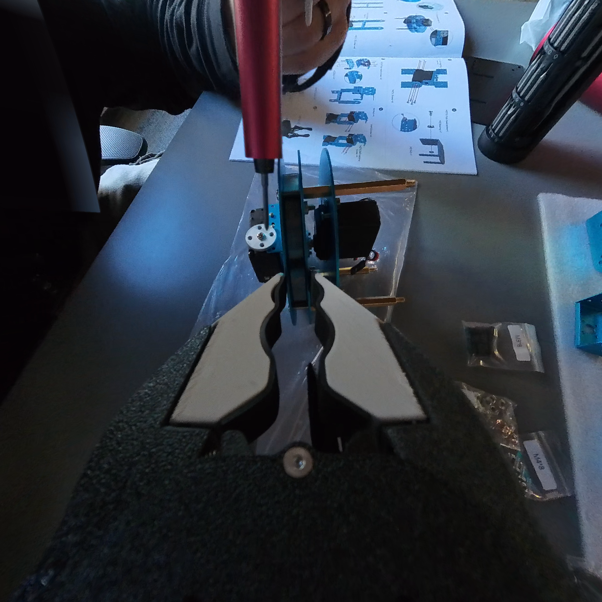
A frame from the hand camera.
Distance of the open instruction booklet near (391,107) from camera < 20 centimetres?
no
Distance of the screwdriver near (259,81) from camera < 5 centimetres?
no
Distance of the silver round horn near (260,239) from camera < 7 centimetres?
no
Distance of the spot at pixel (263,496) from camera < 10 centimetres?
yes
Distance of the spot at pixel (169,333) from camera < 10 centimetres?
no
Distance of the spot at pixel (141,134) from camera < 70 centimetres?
no
